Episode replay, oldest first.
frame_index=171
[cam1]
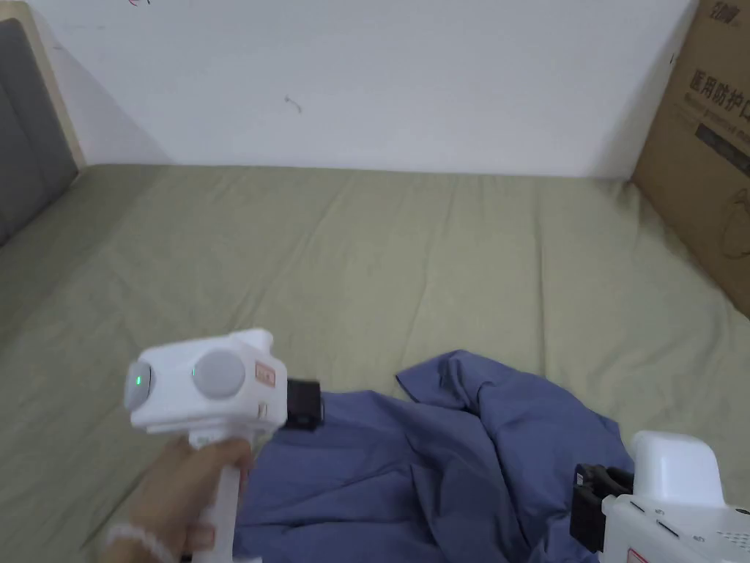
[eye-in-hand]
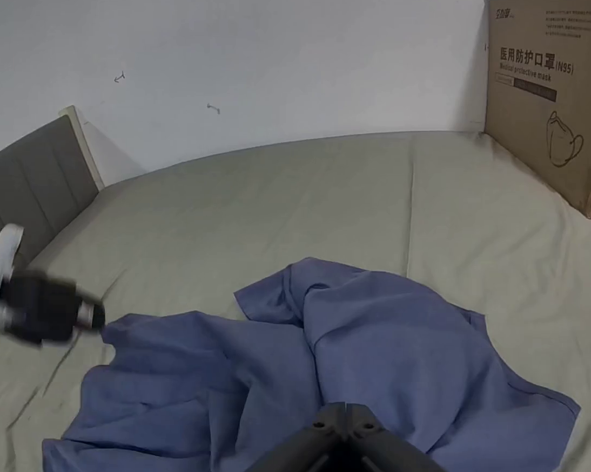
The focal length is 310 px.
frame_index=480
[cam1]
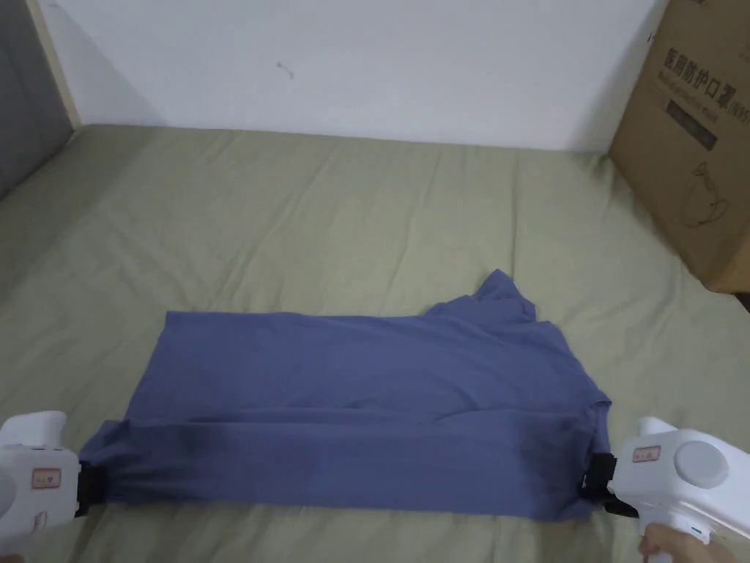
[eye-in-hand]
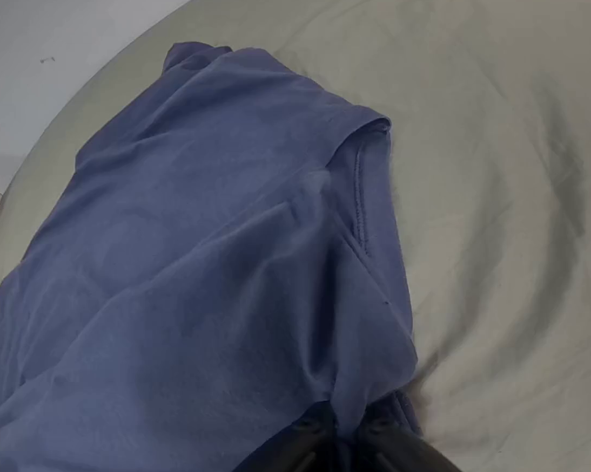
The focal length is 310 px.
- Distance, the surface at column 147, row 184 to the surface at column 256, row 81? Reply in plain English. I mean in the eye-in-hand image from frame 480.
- It comes to 0.112 m.
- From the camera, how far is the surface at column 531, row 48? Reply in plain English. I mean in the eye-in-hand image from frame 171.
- 0.532 m, roughly.
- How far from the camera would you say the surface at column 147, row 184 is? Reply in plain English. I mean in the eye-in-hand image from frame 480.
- The surface at column 147, row 184 sits about 0.222 m away.
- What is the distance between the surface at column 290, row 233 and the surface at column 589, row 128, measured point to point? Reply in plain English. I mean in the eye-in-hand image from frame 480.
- About 0.174 m, straight-line.
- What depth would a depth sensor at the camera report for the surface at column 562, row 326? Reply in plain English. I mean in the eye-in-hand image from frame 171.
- Roughly 0.257 m from the viewpoint.
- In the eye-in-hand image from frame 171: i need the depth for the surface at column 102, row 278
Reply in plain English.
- I'd say 0.538 m.
